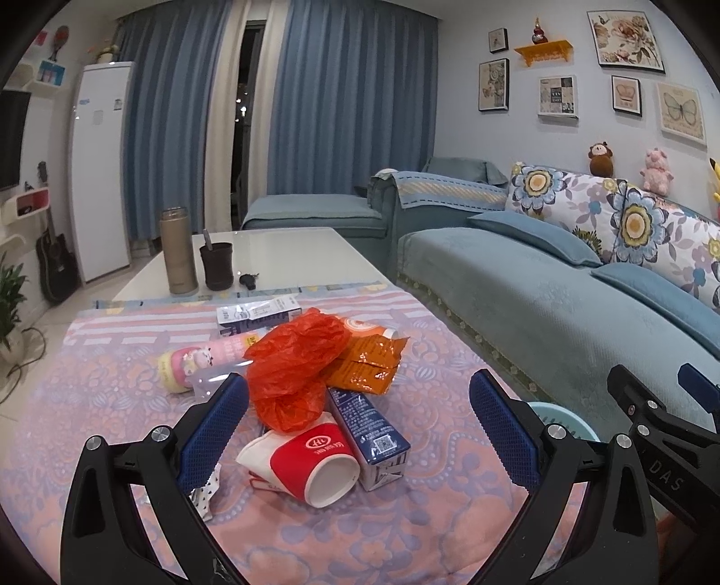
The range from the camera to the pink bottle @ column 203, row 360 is 269 mm.
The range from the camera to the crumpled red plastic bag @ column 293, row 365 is 211 mm.
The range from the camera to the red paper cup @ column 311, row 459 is 166 mm.
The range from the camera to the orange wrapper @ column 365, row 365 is 253 mm.
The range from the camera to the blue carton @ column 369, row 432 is 198 mm.
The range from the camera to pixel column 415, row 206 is 1182 mm.
